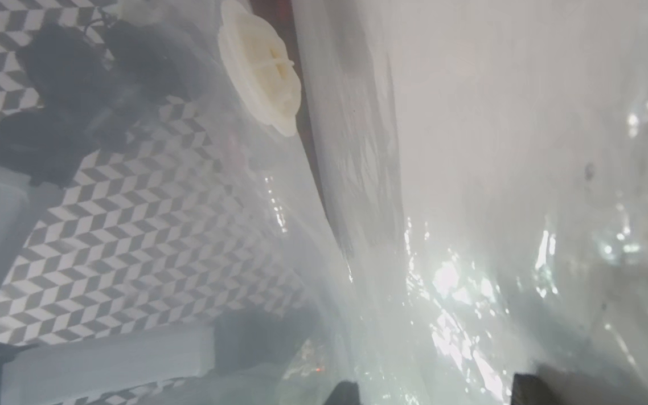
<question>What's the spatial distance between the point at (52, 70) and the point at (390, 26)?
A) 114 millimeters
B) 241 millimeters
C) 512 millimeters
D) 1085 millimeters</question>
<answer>B) 241 millimeters</answer>
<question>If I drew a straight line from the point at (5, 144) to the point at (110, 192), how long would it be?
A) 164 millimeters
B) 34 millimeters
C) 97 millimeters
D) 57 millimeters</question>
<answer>D) 57 millimeters</answer>
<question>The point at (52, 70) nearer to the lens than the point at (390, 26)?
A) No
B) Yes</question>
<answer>A) No</answer>
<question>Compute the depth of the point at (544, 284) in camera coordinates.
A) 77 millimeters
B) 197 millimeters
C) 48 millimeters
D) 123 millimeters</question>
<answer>A) 77 millimeters</answer>
